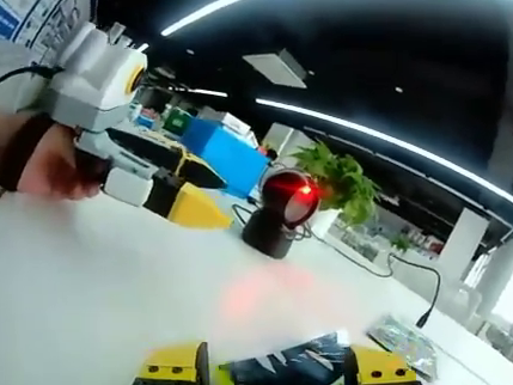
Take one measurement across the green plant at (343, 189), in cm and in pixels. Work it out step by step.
True size ≈ 32.7 cm
Opposite edges: (308, 147), (366, 218)
Size in pixels = √((366 − 308)² + (218 − 147)²) = 92 px
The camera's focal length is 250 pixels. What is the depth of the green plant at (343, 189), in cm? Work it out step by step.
Depth = focal length × true size / size in pixels = 250 × 32.7 / 92 = 88.9 cm
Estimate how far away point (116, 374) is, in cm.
8.2
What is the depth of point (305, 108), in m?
4.60
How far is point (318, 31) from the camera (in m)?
2.46
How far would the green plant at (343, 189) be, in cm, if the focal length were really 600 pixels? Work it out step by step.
Depth = focal length × true size / size in pixels = 600 × 32.7 / 92 = 213.3 cm
